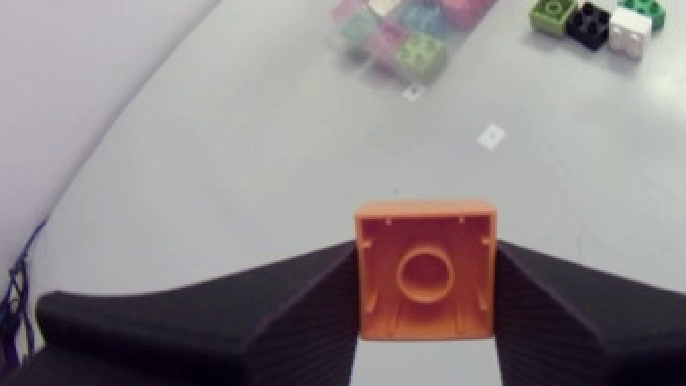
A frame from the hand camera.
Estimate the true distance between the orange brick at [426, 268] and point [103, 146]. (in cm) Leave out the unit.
62.3
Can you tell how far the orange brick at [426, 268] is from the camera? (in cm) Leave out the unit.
9.1
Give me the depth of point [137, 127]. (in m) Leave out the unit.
0.560
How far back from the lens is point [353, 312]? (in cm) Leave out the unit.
9.3
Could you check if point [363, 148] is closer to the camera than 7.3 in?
no
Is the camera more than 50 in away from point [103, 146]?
no
